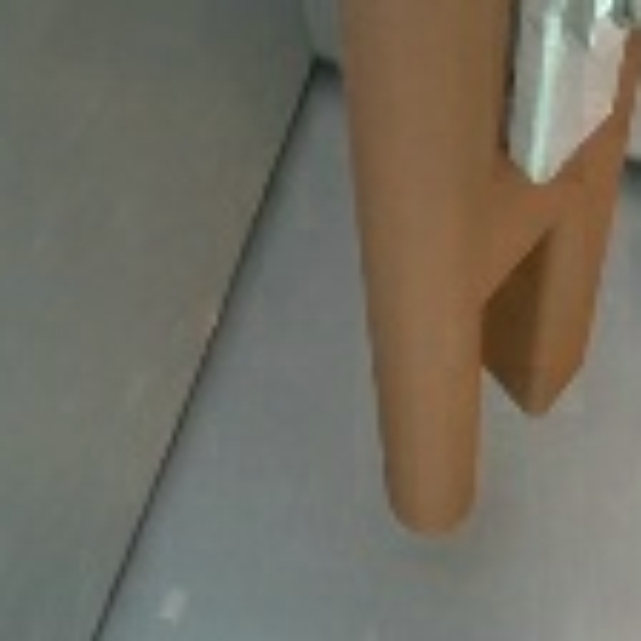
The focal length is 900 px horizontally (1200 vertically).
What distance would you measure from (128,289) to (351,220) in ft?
0.316

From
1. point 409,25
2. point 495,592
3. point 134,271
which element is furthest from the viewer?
point 134,271

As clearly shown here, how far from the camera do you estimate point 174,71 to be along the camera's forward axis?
0.353 metres

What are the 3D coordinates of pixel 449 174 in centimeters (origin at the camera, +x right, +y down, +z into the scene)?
(2.3, -2.0, 15.9)

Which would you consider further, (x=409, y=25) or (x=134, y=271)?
(x=134, y=271)

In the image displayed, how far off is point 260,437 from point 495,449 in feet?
0.290

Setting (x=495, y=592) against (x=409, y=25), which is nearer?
(x=409, y=25)

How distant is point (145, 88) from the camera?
34.4 centimetres

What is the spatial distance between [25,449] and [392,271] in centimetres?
17.3

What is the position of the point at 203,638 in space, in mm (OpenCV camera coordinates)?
(-39, 82, 322)

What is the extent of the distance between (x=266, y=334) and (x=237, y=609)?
81 mm

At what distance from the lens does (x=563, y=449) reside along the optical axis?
13.07 inches

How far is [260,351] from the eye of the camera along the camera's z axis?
0.360 meters

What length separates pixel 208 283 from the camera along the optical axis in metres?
0.356

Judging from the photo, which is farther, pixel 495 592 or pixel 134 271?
pixel 134 271

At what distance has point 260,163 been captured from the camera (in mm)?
376

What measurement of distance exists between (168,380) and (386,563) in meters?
0.095

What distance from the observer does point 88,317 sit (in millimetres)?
324

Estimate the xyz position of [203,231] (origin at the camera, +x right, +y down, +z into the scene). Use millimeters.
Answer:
(-45, -26, 356)

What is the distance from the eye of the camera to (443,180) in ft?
0.521

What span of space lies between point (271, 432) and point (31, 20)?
14.0cm

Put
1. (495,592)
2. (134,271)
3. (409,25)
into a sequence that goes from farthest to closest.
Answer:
(134,271) → (495,592) → (409,25)

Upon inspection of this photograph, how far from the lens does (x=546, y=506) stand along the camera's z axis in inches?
12.79
